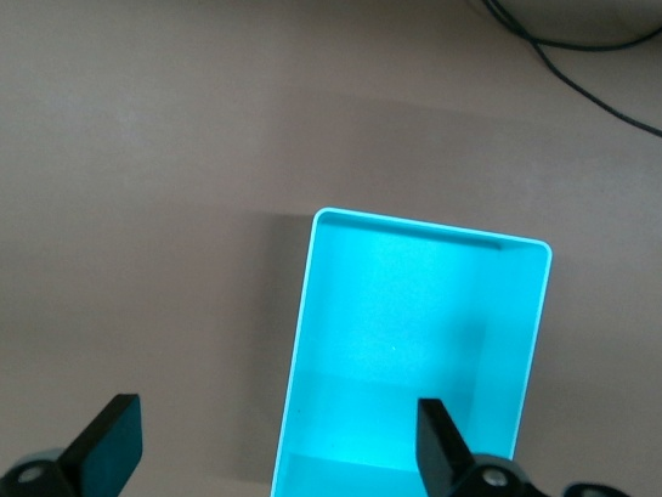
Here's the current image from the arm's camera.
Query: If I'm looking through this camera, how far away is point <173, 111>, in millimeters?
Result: 541 millimeters
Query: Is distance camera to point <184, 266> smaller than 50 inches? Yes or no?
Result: yes
